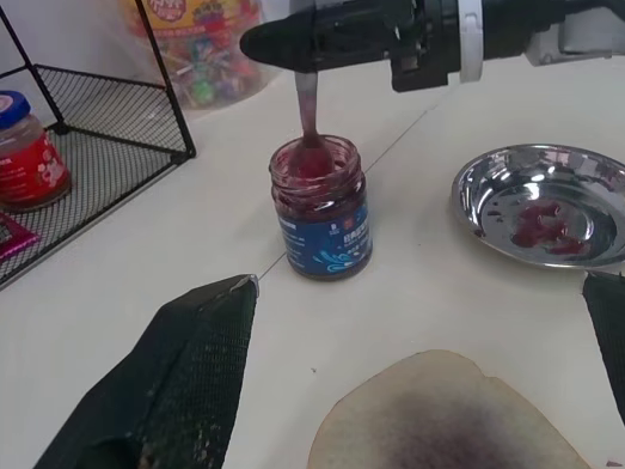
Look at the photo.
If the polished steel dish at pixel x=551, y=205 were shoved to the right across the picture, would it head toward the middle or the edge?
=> the edge
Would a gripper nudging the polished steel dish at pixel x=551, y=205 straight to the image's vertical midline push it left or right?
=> left
